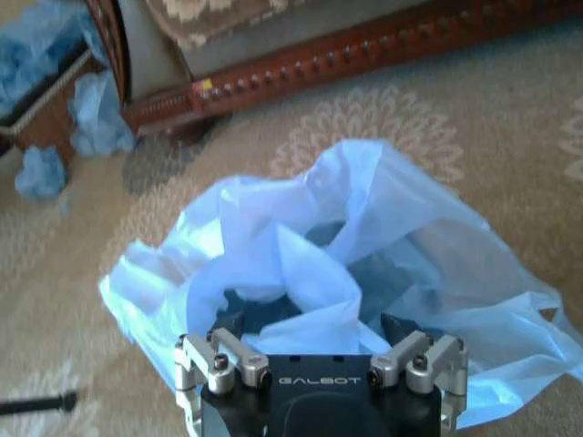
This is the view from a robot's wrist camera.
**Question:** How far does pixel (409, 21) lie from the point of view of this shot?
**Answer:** That's 24.2in.

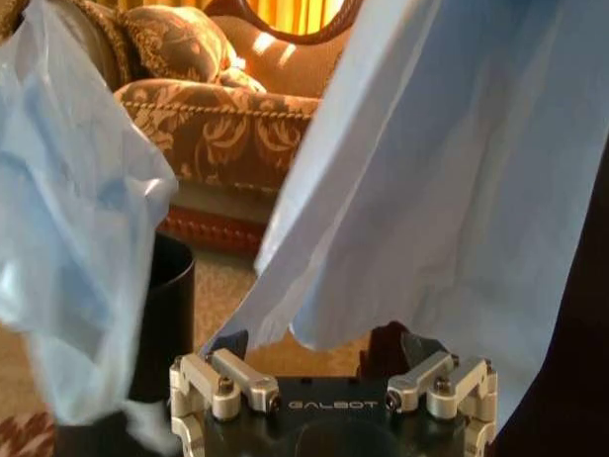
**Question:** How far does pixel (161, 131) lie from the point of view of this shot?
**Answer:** That's 37.2in.

